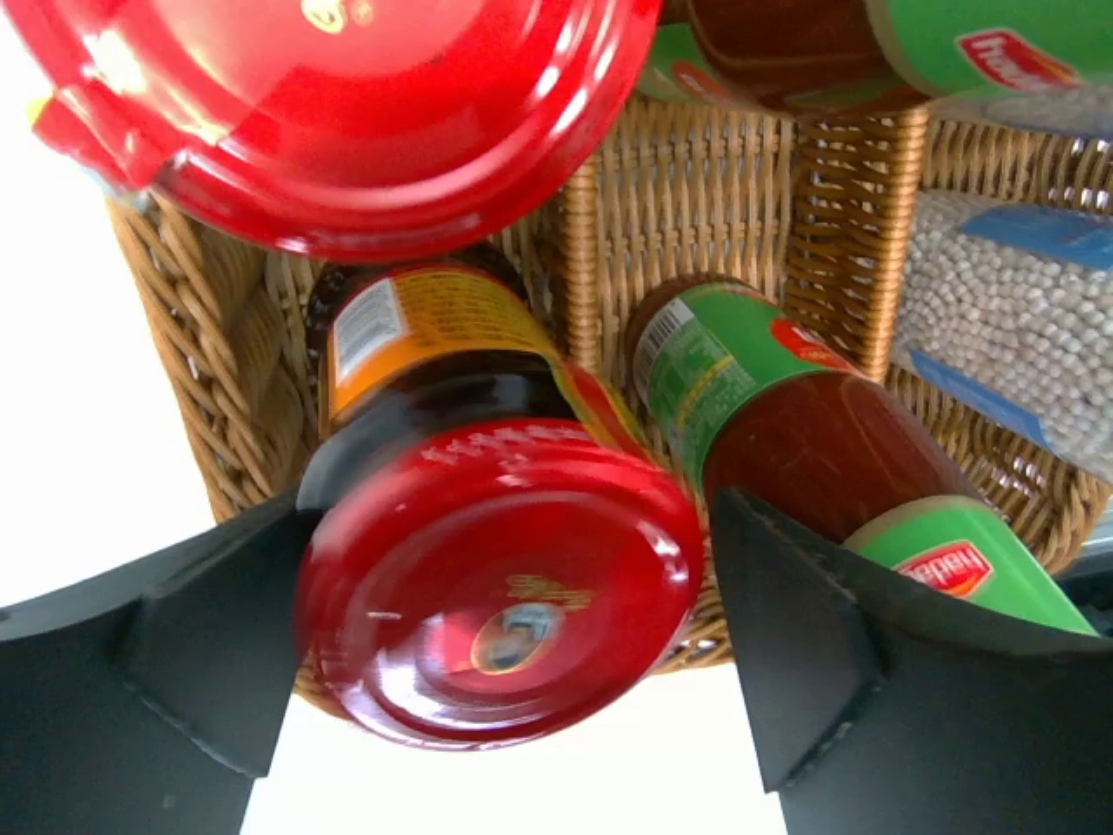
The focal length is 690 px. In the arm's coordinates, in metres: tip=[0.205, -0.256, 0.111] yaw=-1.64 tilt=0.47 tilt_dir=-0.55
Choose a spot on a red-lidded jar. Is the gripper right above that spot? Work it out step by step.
Red-lidded jar: at (505, 566)
Spot straight below the gripper: (519, 500)
Gap right in the picture ≈ -0.010 m
Gap up in the picture ≈ 0.019 m, after correcting for the viewing angle (in raw pixels, the point is below the landing spot)
Picture right, in the arm's axes = (cos(yaw), sin(yaw)) = (cos(-1.64), sin(-1.64)) = (-0.069, -0.998)
Picture up, in the arm's axes = (-sin(yaw), cos(yaw)) = (0.998, -0.069)
Move = gap right × picture right + gap up × picture up = -0.010 × (-0.069, -0.998) + 0.019 × (0.998, -0.069) = (0.020, 0.009) m
New position = tip + move = (0.205, -0.256) + (0.020, 0.009) = (0.225, -0.247) m
Length of the move = √(0.020² + 0.009²) = 0.022 m
Lined up (within 0.02 m)? 0.022 ≥ 0.02, so no
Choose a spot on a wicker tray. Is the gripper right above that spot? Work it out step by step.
Wicker tray: at (797, 209)
Spot straight below the gripper: (519, 500)
Gap right in the picture ≈ 0.112 m
Gap up in the picture ≈ 0.044 m
Picture right, in the arm's axes = (cos(yaw), sin(yaw)) = (cos(-1.64), sin(-1.64)) = (-0.069, -0.998)
Picture up, in the arm's axes = (-sin(yaw), cos(yaw)) = (0.998, -0.069)
Move = gap right × picture right + gap up × picture up = 0.112 × (-0.069, -0.998) + 0.044 × (0.998, -0.069) = (0.036, -0.115) m
New position = tip + move = (0.205, -0.256) + (0.036, -0.115) = (0.241, -0.371) m
Length of the move = √(0.036² + (-0.115)²) = 0.121 m
Lined up (within 0.02 m)? 0.121 ≥ 0.02, so no
